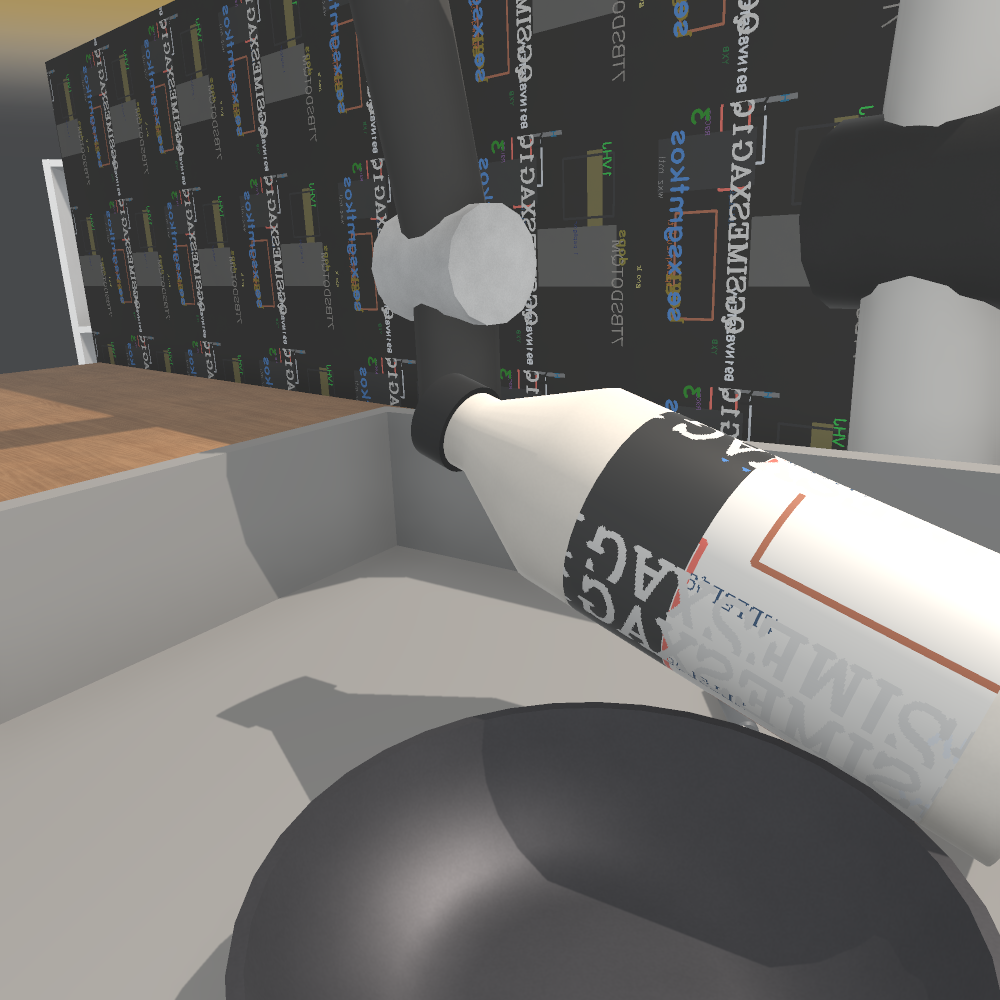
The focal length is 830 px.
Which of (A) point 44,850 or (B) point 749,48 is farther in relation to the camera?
(B) point 749,48

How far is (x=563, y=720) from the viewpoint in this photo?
0.715 feet

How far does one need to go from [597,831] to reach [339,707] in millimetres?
112

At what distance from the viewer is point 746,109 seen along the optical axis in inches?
21.56

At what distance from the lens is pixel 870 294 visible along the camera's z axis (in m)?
0.39

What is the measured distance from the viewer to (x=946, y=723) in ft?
0.55

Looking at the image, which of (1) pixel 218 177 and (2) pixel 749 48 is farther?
(1) pixel 218 177

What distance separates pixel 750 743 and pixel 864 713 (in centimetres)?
3.4

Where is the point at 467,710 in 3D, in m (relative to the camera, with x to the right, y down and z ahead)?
(-0.011, 0.071, 0.280)

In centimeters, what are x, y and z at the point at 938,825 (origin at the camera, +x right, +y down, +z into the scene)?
(9.4, 7.0, 17.7)

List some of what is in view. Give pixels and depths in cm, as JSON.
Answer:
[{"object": "bottle", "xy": [752, 585], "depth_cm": 18.9}]

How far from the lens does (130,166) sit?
1.13 meters

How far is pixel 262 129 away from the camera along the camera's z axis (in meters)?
0.91

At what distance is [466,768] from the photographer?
0.21 metres

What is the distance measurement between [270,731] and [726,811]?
0.486ft

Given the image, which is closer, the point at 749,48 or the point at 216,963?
the point at 216,963

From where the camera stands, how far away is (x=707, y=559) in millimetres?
195

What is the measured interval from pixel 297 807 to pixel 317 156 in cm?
77.6
